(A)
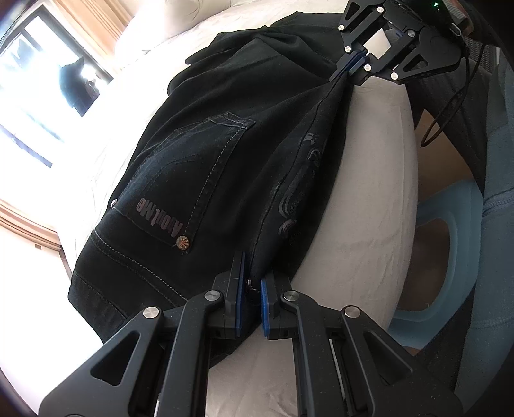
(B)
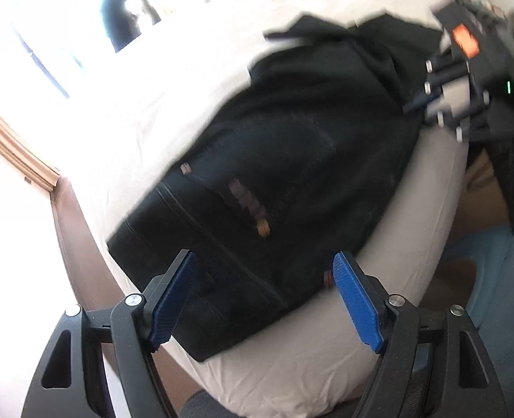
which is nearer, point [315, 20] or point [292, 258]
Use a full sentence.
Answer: For point [315, 20] versus point [292, 258], closer to the camera is point [292, 258].
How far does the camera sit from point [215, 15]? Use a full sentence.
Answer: Seen from the camera, point [215, 15] lies at a depth of 0.637 m.
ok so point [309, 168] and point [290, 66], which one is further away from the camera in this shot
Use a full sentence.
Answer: Depth comparison of point [309, 168] and point [290, 66]: the farther is point [290, 66].
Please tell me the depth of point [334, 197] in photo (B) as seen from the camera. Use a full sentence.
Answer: Seen from the camera, point [334, 197] in photo (B) lies at a depth of 0.181 m.
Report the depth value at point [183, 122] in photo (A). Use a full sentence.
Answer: Point [183, 122] in photo (A) appears at a camera distance of 0.160 m.
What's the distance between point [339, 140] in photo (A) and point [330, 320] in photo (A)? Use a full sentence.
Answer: As the crow flies, point [339, 140] in photo (A) to point [330, 320] in photo (A) is 0.119 m.
